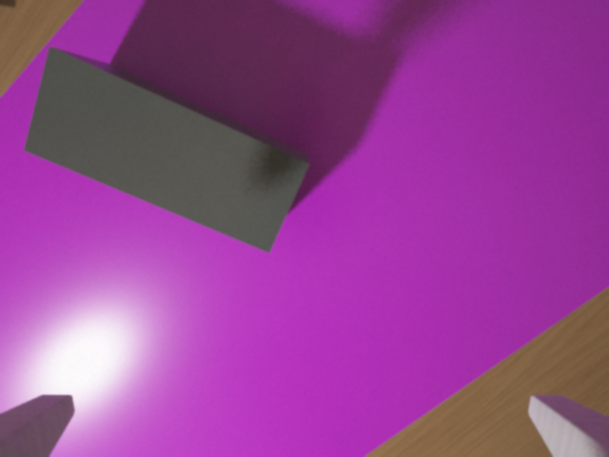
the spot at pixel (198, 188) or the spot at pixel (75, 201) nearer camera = spot at pixel (198, 188)
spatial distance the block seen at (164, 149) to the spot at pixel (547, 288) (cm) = 17.1
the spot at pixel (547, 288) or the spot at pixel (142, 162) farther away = spot at pixel (547, 288)
